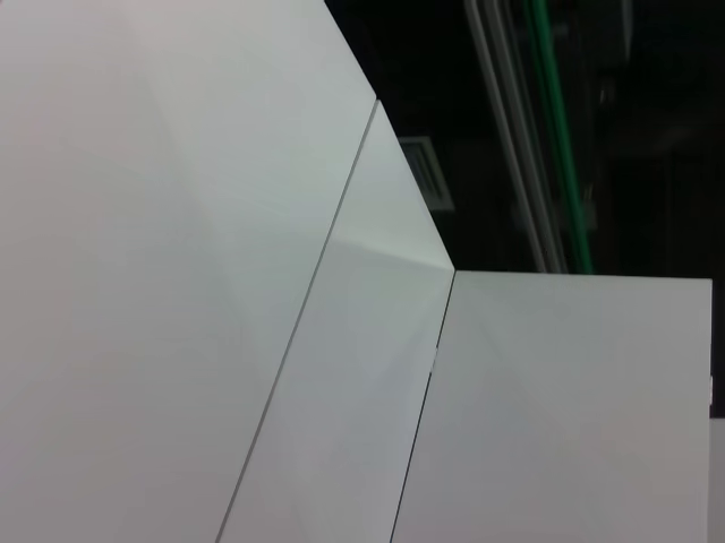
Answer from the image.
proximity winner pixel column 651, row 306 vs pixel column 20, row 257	Pixel column 20, row 257.
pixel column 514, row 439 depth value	36.9 inches.
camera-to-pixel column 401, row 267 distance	35.8 inches.
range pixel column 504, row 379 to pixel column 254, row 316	18.6 inches.
